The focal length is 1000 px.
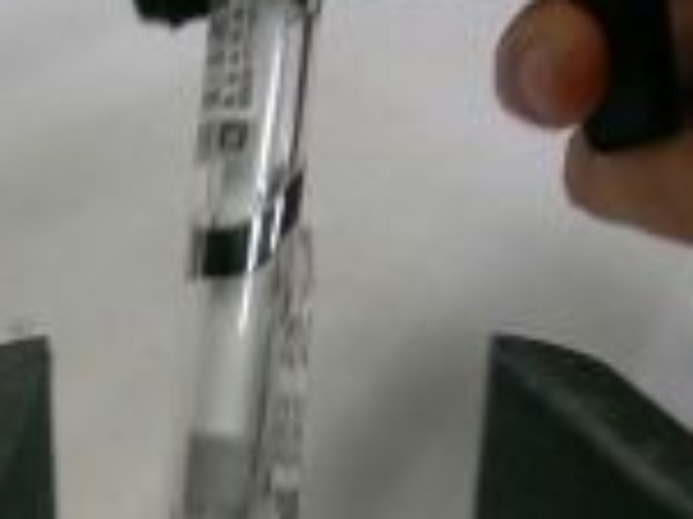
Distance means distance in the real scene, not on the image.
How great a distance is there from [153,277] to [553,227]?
13.3cm

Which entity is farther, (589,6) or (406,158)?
(406,158)

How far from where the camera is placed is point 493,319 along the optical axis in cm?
26.8

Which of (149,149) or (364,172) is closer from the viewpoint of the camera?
(149,149)

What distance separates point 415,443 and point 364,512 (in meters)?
0.026

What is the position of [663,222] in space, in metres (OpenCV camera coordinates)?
(0.046, -0.005, 0.159)

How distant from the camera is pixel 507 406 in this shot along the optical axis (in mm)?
99

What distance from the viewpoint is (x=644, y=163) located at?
159 mm

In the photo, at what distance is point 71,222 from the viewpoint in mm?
229

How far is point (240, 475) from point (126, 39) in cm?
21.2

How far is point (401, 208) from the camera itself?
28.6cm

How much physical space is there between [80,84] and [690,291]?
0.189m

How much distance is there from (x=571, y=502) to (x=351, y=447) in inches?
5.17

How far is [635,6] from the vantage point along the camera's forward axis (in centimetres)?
15.4

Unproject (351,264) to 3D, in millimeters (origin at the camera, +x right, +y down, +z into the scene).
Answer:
(0, 2, 260)

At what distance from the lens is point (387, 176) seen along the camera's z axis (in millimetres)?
295

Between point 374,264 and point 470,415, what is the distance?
49 mm

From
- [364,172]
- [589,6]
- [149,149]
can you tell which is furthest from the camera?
[364,172]

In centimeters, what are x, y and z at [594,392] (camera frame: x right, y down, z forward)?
(2.2, 1.2, 9.3)

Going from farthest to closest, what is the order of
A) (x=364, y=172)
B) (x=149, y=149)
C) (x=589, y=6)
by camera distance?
(x=364, y=172), (x=149, y=149), (x=589, y=6)

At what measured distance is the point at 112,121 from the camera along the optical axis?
0.858 feet

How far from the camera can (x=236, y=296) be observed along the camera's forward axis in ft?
0.354
